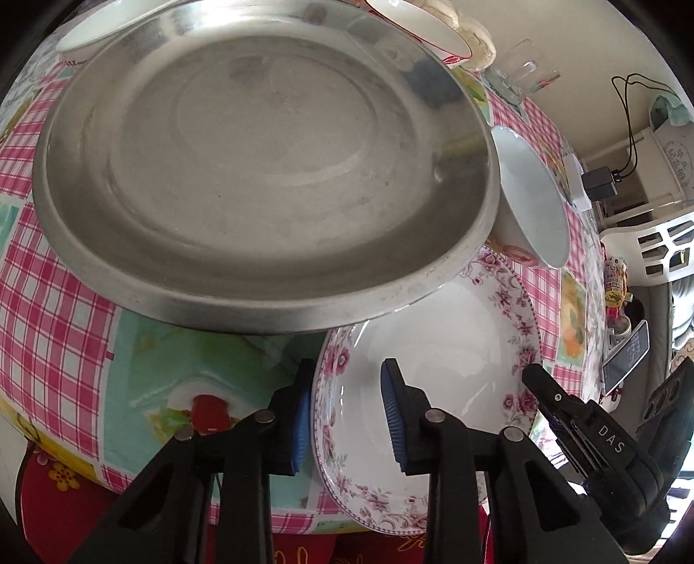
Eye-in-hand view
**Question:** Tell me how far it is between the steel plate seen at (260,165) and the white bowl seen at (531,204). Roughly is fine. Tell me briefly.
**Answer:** That's roughly 214 mm.

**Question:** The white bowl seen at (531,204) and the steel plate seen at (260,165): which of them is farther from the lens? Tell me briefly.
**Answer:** The white bowl, it's more distant.

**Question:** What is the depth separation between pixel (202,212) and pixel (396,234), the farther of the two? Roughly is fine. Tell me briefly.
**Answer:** 23 mm.

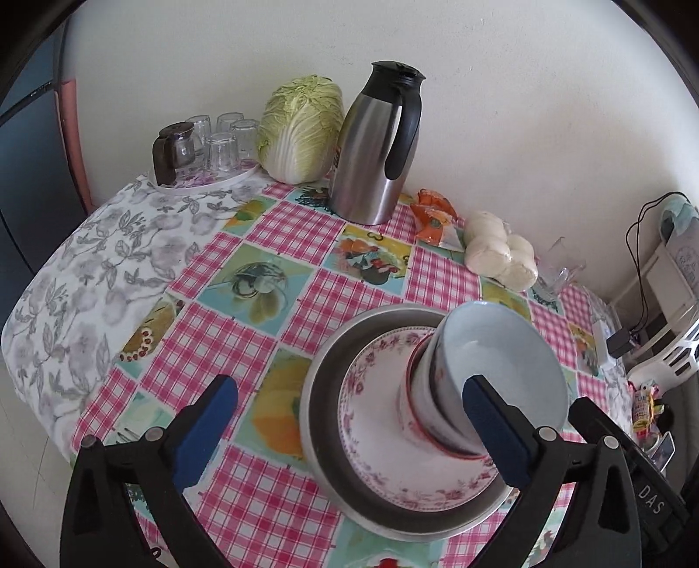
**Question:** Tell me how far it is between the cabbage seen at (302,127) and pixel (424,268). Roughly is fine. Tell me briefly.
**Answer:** That's roughly 301 mm.

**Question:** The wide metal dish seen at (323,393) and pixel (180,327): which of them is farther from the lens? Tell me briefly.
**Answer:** Pixel (180,327), it's more distant.

